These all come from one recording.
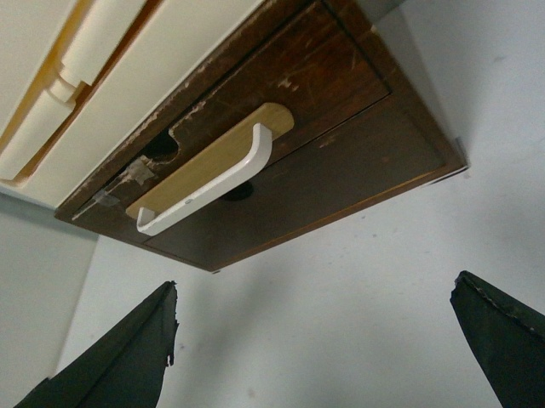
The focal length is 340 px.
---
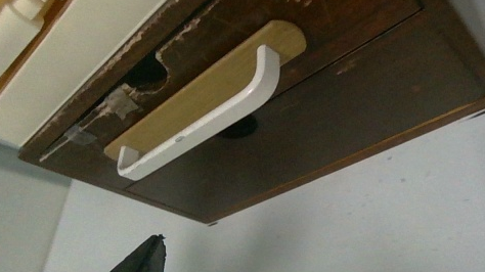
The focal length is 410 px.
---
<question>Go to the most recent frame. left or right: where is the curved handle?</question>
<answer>left</answer>
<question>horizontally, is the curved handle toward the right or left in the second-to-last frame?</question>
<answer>left</answer>
